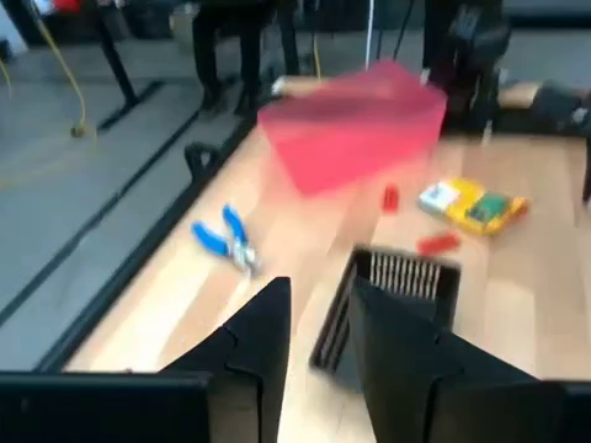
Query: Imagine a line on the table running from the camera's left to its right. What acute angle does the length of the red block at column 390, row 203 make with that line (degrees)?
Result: 81
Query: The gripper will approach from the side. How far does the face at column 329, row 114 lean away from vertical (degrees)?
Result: 15
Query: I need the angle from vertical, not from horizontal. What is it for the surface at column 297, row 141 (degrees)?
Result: 89
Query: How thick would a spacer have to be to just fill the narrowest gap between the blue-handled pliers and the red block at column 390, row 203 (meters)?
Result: 0.196
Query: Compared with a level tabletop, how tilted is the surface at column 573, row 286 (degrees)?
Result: 0
